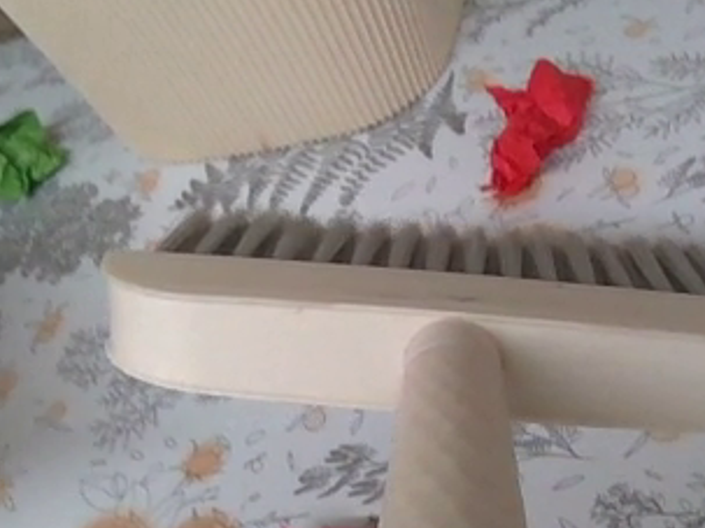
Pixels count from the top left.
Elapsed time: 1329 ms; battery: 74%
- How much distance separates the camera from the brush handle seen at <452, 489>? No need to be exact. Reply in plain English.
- Looks like 12 cm.
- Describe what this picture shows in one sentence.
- A pale brush with greyish bristles is held over a surface patterned with plants and flowers, near crumpled red and green scraps and a ribbed cream-coloured container.
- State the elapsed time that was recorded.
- The elapsed time was 1329 ms.
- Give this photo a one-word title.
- Sweeping
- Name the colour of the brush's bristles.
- Greyish brown
